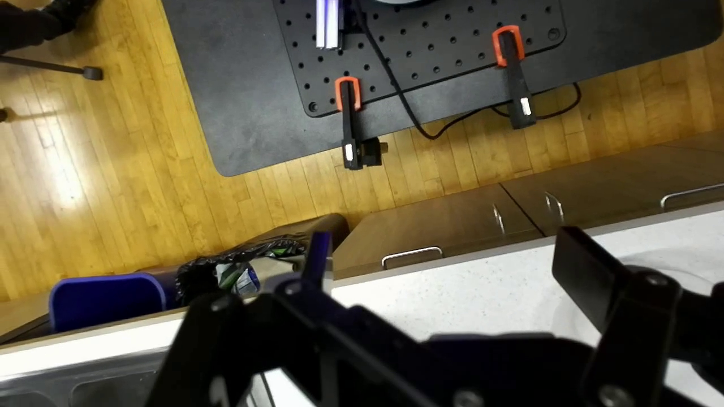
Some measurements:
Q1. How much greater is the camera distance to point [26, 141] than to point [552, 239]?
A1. 121.5 cm

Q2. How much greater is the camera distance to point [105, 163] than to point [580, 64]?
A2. 122.4 cm

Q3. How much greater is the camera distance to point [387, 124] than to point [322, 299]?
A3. 42.1 cm

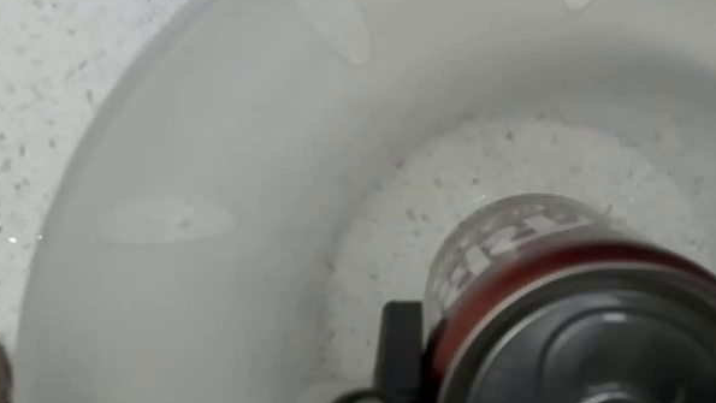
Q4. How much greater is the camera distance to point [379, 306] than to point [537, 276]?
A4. 9.6 cm

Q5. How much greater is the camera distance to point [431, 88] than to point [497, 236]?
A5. 4.0 cm

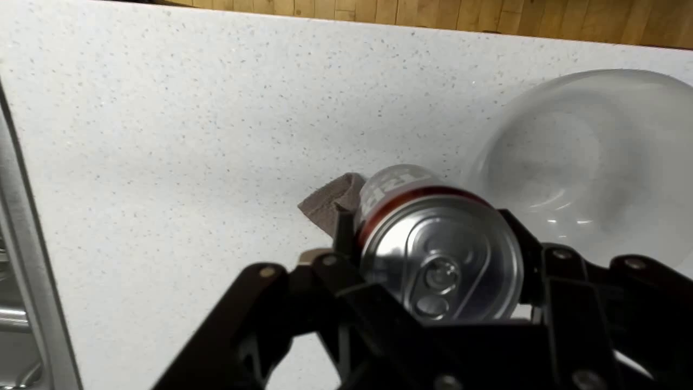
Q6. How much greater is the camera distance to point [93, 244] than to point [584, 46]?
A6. 9.9 cm

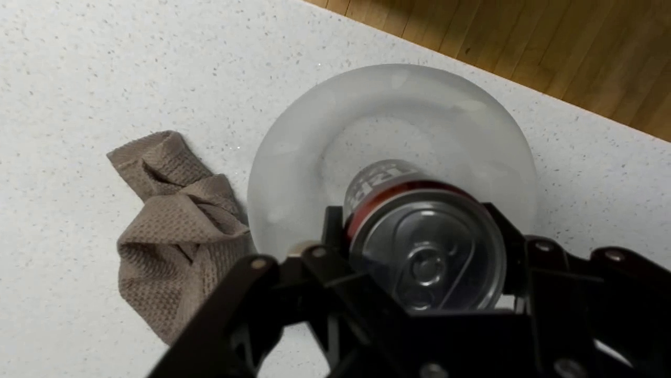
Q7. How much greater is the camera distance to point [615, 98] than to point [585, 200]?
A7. 76.5 cm

